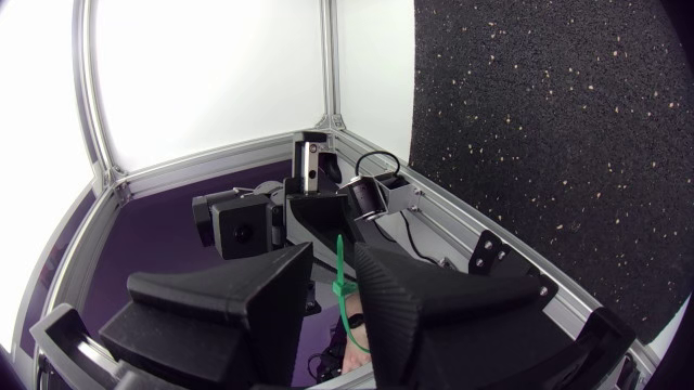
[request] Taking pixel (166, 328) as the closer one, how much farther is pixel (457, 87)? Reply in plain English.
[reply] The depth offset of pixel (457, 87) relative to pixel (166, 328) is 30.4 centimetres.
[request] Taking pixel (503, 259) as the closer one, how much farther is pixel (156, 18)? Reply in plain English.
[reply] The depth offset of pixel (156, 18) relative to pixel (503, 259) is 15.0 centimetres.
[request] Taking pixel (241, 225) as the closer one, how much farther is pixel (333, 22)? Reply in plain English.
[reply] The depth offset of pixel (333, 22) relative to pixel (241, 225) is 43.8 centimetres.
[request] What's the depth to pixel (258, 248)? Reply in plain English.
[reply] From the lens, pixel (258, 248) is about 19.7 centimetres away.
